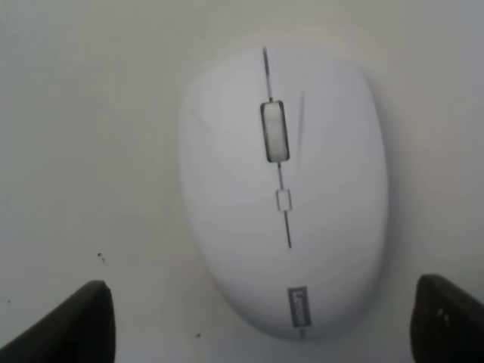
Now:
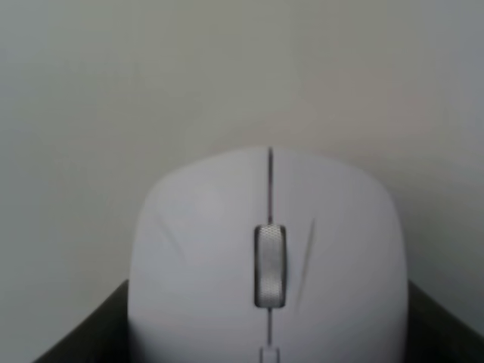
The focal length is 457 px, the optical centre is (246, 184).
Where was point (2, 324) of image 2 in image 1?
[165, 129]
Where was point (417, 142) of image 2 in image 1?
out of view
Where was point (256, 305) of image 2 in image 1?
moved
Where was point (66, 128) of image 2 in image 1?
out of view
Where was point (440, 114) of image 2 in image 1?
out of view
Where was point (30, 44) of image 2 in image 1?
out of view
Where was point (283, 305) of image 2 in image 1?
moved
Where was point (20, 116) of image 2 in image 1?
out of view
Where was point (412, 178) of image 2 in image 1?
out of view
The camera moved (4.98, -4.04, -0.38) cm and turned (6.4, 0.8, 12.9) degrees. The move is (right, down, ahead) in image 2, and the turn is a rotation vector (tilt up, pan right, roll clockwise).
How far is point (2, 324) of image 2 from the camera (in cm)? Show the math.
Match in image 1: (165, 129)
Lens distortion: small
Without the rotation = (165, 129) rotated by (-6.4, -0.8, -12.9) degrees = (154, 200)
Disparity in x = 154 - 2 = 152 px
Pixels from centre = 154 - 246 = -92 px
Depth = (focal length * move right - pixels from centre * move ahead) / disparity = (457 * 4.98 - (-92) * (-0.38)) / 152 = (2275.86 - 34.96) / 152 = 2240.9 / 152 = 14.7 cm
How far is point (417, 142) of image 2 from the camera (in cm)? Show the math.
Match in image 1: out of view, so can't triangulate
Estimated depth ~ 13.5 cm
